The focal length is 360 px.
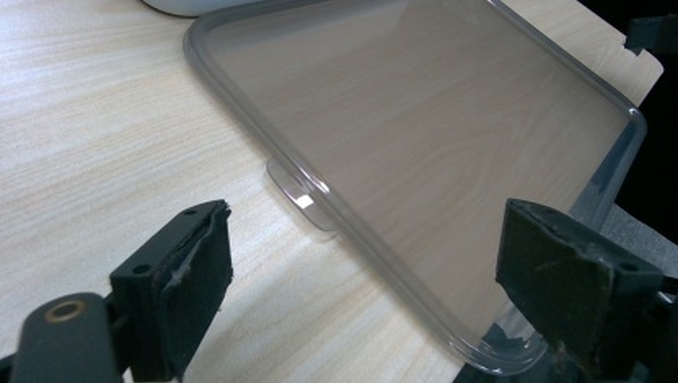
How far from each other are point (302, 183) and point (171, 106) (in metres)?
0.07

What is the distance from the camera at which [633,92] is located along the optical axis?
1.178 ft

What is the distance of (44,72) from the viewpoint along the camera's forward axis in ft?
0.51

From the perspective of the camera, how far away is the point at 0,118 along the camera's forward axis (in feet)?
0.45

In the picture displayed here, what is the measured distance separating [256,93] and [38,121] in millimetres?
94

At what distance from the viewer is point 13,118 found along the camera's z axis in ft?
0.46

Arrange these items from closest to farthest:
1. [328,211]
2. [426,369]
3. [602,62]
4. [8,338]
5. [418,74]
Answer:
[8,338]
[426,369]
[328,211]
[418,74]
[602,62]

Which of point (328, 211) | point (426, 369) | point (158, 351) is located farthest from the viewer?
point (328, 211)

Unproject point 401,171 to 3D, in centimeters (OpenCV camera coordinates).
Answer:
(3.4, -1.1, 19.3)

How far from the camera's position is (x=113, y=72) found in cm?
16.7

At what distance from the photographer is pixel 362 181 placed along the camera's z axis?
0.591 feet

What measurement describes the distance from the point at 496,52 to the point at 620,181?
0.14 metres

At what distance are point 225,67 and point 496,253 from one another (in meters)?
0.17

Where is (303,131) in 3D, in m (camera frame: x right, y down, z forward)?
(-0.018, -0.032, 0.186)

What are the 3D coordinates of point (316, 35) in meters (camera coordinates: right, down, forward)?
(-0.015, -0.104, 0.236)

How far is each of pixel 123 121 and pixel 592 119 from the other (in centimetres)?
34.3

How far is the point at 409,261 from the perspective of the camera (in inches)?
6.44

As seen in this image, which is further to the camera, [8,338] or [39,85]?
[39,85]

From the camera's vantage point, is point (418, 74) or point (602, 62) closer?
point (418, 74)

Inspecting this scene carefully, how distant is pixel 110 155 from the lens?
0.14 meters

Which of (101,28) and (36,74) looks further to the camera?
(101,28)

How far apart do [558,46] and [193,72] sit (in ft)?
1.17

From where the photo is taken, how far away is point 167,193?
0.14m
